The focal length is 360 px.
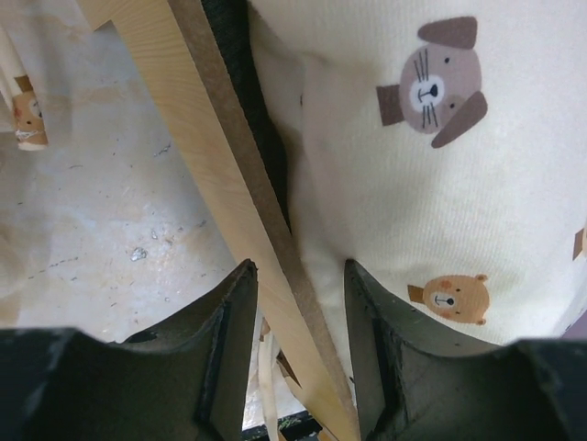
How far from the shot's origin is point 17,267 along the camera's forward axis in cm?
18.0

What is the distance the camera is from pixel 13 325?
18.8 centimetres

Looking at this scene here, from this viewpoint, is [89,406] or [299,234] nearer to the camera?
[89,406]

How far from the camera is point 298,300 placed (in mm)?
163

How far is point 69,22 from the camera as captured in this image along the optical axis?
0.168m

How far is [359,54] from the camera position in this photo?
3.94 inches

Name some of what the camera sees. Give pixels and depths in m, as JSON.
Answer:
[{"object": "cushion", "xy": [413, 184], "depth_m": 0.118}]

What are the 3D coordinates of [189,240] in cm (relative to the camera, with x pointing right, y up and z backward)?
(-7.2, -1.3, -23.7)

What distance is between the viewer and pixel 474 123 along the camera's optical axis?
111 mm

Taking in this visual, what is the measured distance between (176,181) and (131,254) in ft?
0.169

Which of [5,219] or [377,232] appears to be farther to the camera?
[5,219]

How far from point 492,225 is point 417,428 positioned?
0.288ft

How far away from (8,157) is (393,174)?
0.581 feet

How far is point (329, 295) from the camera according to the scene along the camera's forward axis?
0.541 ft

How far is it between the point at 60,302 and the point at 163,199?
0.265ft

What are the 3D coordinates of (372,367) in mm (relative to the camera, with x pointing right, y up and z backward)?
(18, -36, -87)

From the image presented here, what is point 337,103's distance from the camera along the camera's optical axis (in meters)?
0.111

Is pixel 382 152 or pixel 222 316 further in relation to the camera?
pixel 382 152
